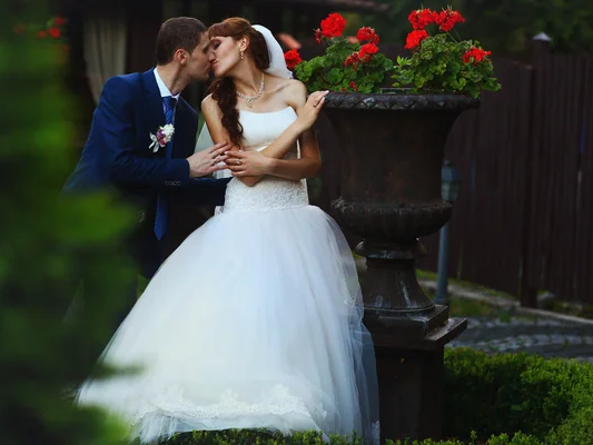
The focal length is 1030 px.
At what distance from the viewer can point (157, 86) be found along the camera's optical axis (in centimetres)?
480

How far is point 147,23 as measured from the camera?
46.4 ft

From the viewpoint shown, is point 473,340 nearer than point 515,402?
No

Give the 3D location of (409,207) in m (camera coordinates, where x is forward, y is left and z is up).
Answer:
(4.10, -0.45, 0.06)

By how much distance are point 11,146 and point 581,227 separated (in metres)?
7.93

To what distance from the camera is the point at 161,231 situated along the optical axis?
4.86m

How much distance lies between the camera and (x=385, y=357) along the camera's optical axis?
4236 mm

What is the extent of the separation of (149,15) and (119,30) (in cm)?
48

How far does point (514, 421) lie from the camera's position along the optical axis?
15.5ft

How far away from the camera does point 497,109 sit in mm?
9206

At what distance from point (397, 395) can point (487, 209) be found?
17.5ft

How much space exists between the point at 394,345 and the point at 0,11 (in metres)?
3.46

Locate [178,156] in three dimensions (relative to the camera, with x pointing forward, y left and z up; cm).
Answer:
(493, 56, 32)

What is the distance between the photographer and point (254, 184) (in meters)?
4.44

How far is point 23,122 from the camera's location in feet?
2.80

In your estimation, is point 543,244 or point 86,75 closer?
point 543,244

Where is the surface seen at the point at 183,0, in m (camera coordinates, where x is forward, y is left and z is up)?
(14.40, 1.58, 3.10)

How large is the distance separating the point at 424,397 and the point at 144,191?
5.26 feet

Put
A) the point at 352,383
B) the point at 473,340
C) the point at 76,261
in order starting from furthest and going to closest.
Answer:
the point at 473,340
the point at 352,383
the point at 76,261

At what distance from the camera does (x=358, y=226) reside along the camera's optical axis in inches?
164

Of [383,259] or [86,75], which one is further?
[86,75]

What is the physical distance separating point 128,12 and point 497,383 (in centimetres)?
1038

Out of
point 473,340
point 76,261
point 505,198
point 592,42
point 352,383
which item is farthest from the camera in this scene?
point 592,42
